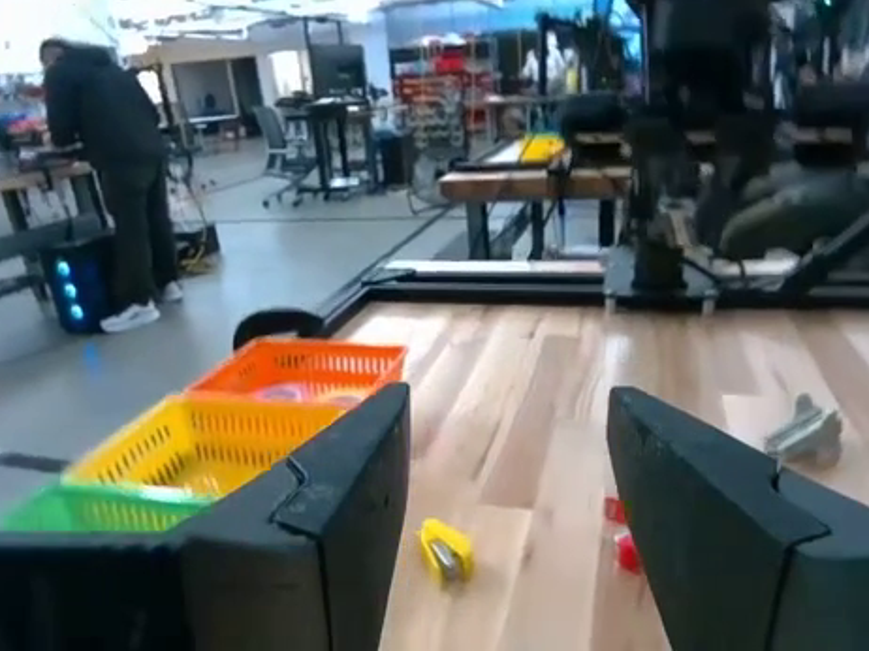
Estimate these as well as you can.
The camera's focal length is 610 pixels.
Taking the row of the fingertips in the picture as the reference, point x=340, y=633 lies below it.
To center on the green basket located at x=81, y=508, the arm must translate left.
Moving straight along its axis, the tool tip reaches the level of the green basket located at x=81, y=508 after 20.4 centimeters.
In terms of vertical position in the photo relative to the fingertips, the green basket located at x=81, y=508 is further down.
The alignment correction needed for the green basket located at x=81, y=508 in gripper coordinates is 23.5 centimeters to the left and 17.6 centimeters down.
